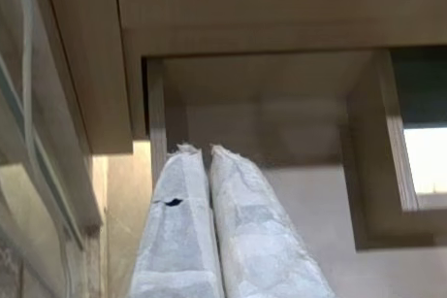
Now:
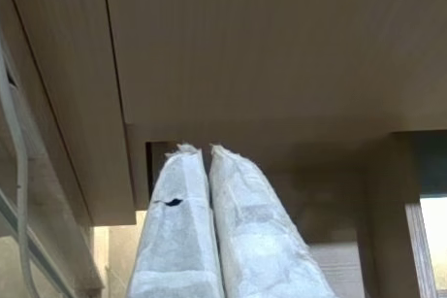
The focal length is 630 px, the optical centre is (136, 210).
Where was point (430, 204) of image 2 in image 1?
[412, 133]
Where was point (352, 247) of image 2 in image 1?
[338, 169]
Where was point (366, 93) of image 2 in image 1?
out of view
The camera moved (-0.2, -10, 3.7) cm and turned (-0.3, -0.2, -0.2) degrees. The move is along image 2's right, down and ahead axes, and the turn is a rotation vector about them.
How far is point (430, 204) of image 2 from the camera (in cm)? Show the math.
In image 1: (412, 133)
Lens distortion: small
Without the rotation = (412, 133) rotated by (0.3, 0.2, 0.2) degrees = (415, 130)
Disparity in y = 130 - 204 = -74 px
Pixels from centre = 130 - 210 = -80 px
Depth = (focal length · move down - pixels from centre · move ahead) / disparity = (630 · (-10) - (-80) · 3.7) / (-74) = (-6300 - (-296)) / (-74) = -6004 / (-74) = 81.1 cm
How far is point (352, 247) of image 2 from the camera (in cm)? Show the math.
In image 1: (338, 169)
Lens distortion: small
Without the rotation = (338, 169) rotated by (0.3, 0.2, 0.2) degrees = (341, 166)
Disparity in y = 166 - 247 = -81 px
Pixels from centre = 166 - 210 = -44 px
Depth = (focal length · move down - pixels from centre · move ahead) / disparity = (630 · (-10) - (-44) · 3.7) / (-81) = (-6300 - (-162.8)) / (-81) = -6137.2 / (-81) = 75.8 cm
